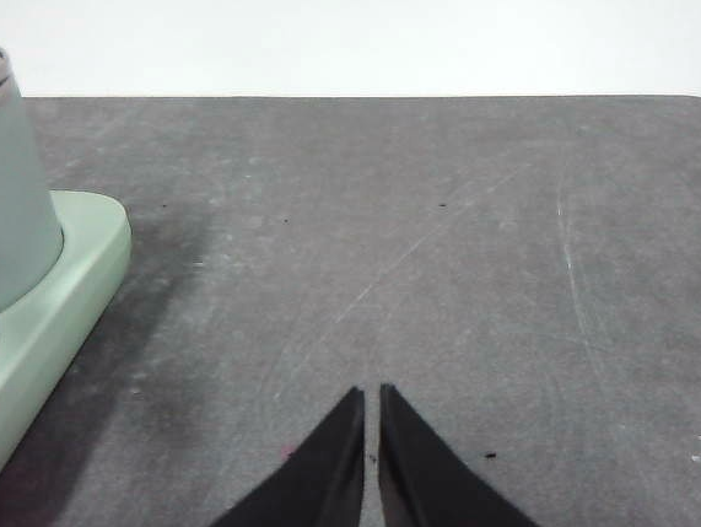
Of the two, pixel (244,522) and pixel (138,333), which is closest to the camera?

Pixel (244,522).

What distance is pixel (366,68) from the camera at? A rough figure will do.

About 0.67 meters.

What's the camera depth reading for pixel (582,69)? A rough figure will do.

About 0.66 meters.

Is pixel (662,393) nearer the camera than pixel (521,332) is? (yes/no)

Yes.

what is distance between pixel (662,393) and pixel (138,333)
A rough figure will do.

About 0.28 meters.

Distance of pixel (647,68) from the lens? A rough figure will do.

About 0.65 meters.

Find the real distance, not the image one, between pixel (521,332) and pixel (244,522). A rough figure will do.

About 0.27 meters.

